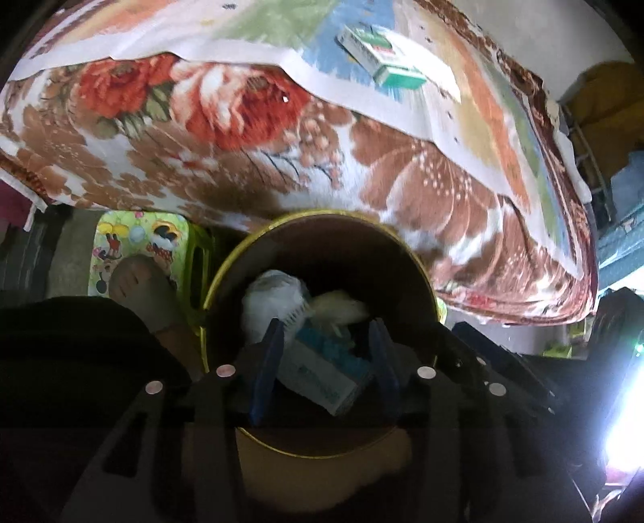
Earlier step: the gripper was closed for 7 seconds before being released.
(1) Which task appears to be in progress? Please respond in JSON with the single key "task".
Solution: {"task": "placing discarded items into a bin"}
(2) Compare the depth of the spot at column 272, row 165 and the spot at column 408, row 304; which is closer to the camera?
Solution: spot at column 272, row 165
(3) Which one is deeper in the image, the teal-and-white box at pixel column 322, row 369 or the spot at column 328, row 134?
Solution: teal-and-white box at pixel column 322, row 369
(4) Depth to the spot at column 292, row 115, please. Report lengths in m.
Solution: 0.175
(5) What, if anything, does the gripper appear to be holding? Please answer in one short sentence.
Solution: The gripper does not appear to be holding anything.
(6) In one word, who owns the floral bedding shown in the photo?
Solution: Unknown
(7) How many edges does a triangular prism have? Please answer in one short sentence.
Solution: A triangular prism has nine edges.
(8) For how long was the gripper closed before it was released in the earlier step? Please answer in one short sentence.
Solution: The gripper was closed for 7 seconds.
